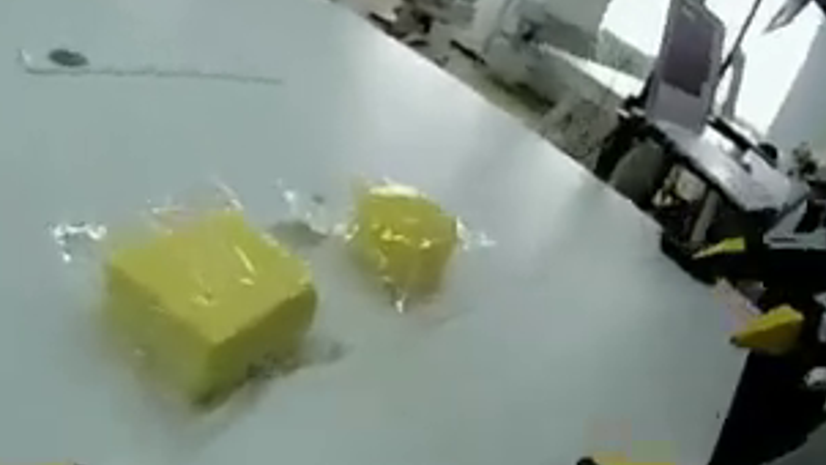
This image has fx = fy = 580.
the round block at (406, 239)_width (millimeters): 74
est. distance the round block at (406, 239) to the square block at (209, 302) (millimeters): 165
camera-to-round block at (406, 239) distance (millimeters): 381
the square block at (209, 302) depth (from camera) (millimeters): 254
